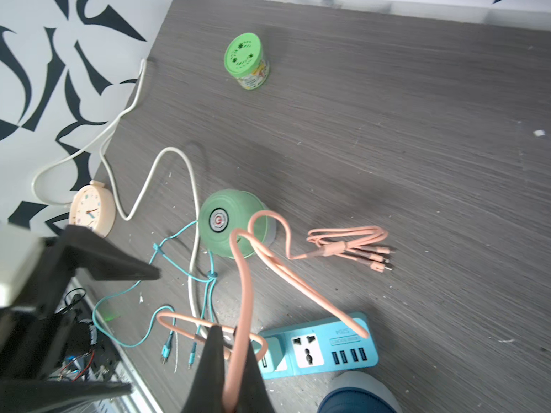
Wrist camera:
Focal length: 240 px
### Reading the image from its right edge, does the mint green grinder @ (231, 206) come later than the blue power strip?
Yes

### Suppose the image is mirrored top-to-bottom; is the mint green grinder then positioned lower in it than the blue power strip?
Yes

### If a gripper meant to grasp the leftmost of the blue power strip or the mint green grinder in the image slipped onto the other one, which did it end up grasping?
The blue power strip

